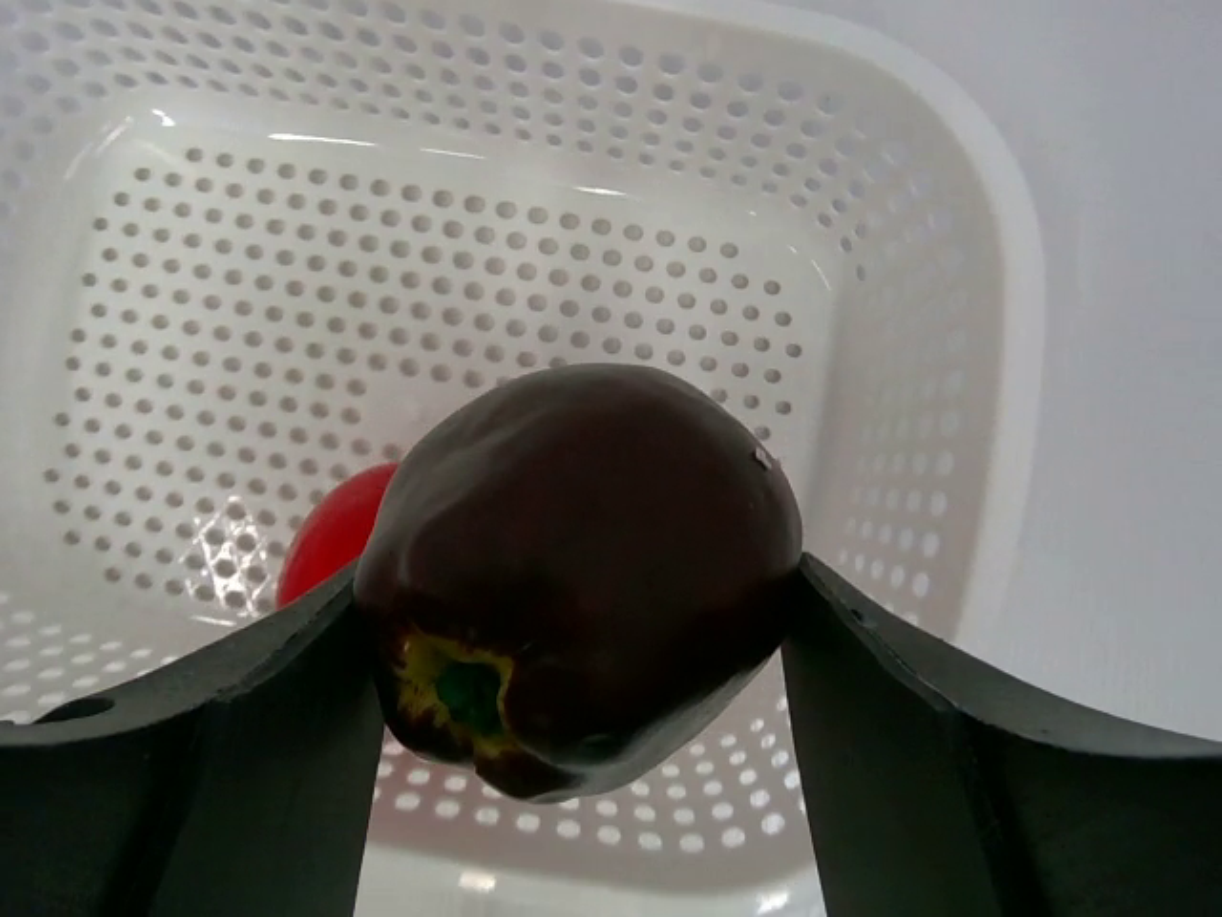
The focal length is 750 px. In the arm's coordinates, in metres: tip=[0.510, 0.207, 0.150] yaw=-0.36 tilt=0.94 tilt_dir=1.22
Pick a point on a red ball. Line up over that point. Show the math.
Red ball: at (333, 535)
Spot straight below the gripper: (592, 566)
Gap right in the picture ~ -0.073 m
Gap up in the picture ~ 0.004 m
Picture right, in the arm's axes = (cos(yaw), sin(yaw)) = (cos(-0.36), sin(-0.36)) = (0.936, -0.352)
Picture up, in the arm's axes = (-sin(yaw), cos(yaw)) = (0.352, 0.936)
Move = gap right * picture right + gap up * picture up = -0.073 * (0.936, -0.352) + 0.004 * (0.352, 0.936) = (-0.067, 0.029) m
New position = tip + move = (0.510, 0.207) + (-0.067, 0.029) = (0.443, 0.236) m
Distance to move = sqrt((-0.067)**2 + 0.029**2) = 0.073 m
Already lined up (within 0.02 m)? 0.073 >= 0.02, so no
